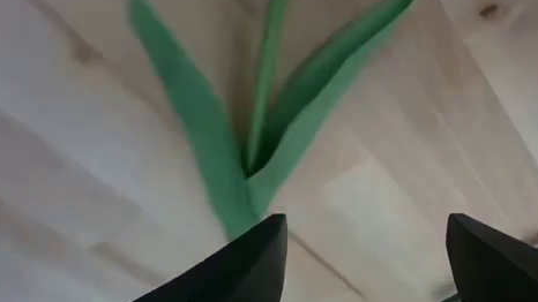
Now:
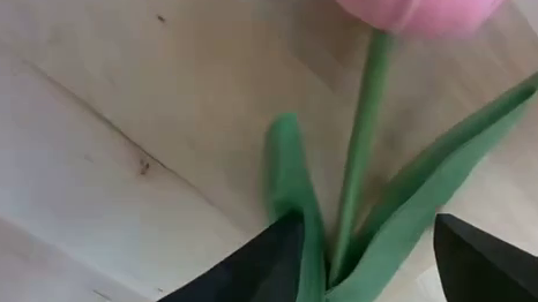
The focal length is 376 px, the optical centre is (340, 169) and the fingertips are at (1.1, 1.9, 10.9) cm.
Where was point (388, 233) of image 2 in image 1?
[296, 128]
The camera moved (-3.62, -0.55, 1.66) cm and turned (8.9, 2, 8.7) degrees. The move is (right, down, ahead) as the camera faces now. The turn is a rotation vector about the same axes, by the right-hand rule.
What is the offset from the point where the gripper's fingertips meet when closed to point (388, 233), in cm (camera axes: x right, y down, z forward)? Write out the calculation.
Match in image 1: (296, 128)
Lens distortion: small
Without the rotation = (296, 128) rotated by (-8.9, -2, -8.7) degrees = (282, 194)
Disparity in x = 282 - 388 = -106 px
Pixels from centre = 282 - 340 = -58 px
Depth = (focal length · move right - pixels from centre · move ahead) / disparity = (376 · (-3.62) - (-58) · 1.66) / (-106) = (-1361.12 - (-96.28)) / (-106) = -1264.84 / (-106) = 11.9 cm
Right of the camera = (x - centre x) · depth / focal length = (388 - 340) · 11.9 / 376 = 1.5 cm
Down from the camera = (y - centre y) · depth / focal length = (233 - 169) · 11.9 / 376 = 2.0 cm
Offset = (right, down, depth) - fingertips = (1.5, 2.0, 11.9) - (1.1, 1.9, 10.9) = (0.4, 0.1, 1.0) cm
Between the fingers? maybe
